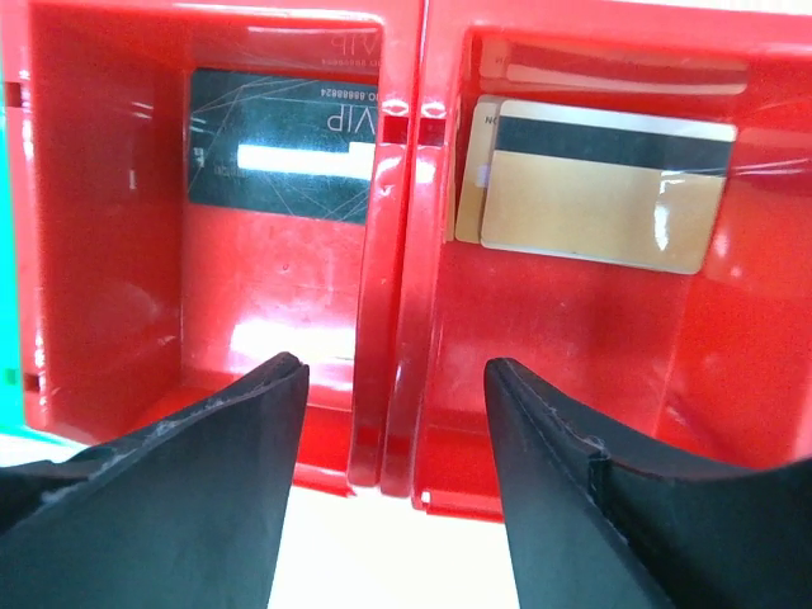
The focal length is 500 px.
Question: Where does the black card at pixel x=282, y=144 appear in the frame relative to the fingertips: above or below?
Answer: above

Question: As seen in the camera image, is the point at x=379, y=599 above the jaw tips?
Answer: no

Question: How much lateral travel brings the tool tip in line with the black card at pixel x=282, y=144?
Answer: 5 cm left

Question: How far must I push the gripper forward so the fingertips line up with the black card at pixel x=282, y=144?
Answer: around 10 cm

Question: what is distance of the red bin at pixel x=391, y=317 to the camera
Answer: around 14 cm

